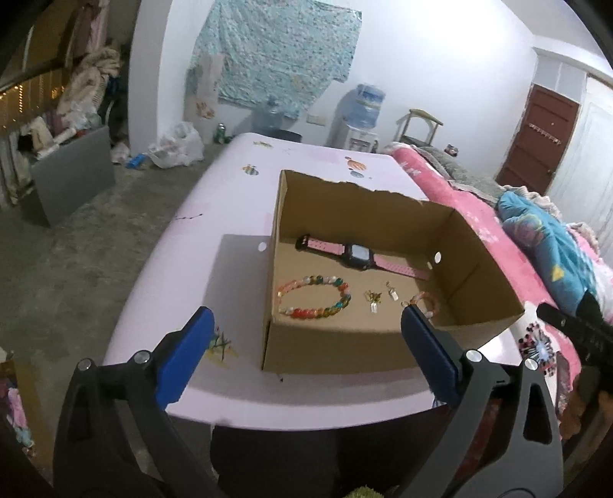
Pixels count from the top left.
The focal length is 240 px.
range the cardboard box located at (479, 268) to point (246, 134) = 74 cm.
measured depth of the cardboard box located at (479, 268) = 28 cm.
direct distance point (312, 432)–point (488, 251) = 32 cm.
